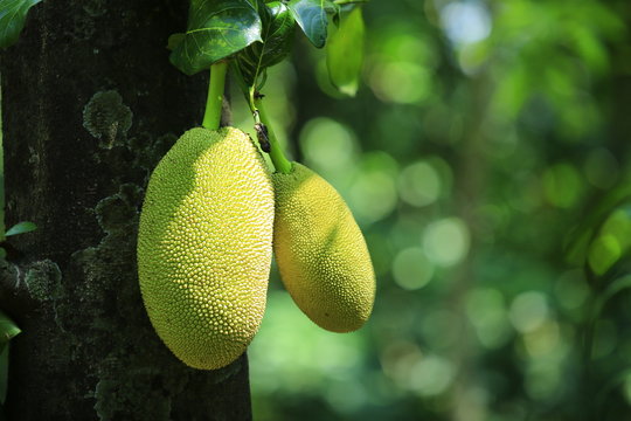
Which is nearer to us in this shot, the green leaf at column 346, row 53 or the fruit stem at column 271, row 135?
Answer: The fruit stem.
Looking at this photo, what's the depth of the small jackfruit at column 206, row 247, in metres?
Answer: 1.025 m.
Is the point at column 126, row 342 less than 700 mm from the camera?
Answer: No.
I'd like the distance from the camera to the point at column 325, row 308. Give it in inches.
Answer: 44.2 in.
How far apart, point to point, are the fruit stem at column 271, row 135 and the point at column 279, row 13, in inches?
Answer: 5.6 in.
